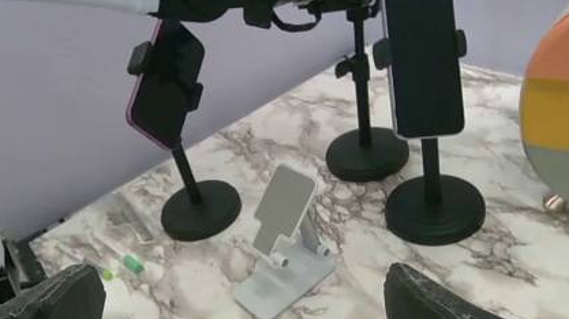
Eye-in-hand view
On a centred gripper, which side is a bumper pad against the dark phone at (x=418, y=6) least needed, left or right?
Left.
After spinning the image a half circle, would the dark phone lie right or left of centre?
Left.
